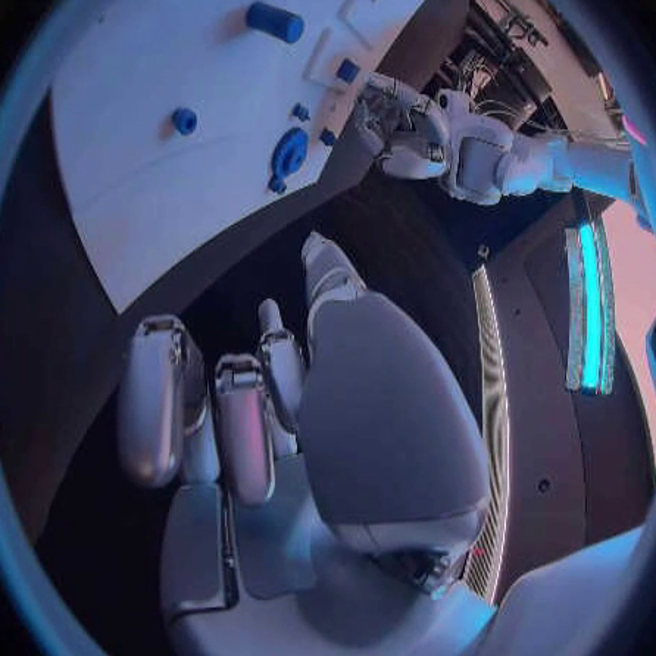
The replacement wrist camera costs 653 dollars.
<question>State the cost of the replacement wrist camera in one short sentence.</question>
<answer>The replacement wrist camera costs 653 dollars.</answer>
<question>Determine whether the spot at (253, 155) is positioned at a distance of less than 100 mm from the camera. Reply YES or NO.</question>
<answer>NO</answer>
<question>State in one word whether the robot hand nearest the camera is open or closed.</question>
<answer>Open</answer>
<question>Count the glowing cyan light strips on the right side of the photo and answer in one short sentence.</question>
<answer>There is one glowing cyan light strip.</answer>
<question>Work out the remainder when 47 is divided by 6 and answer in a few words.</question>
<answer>The remainder is 5</answer>
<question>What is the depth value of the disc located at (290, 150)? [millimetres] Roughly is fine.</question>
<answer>roughly 211 mm</answer>
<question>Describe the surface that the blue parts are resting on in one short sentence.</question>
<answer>The blue parts are resting on a white tabletop.</answer>
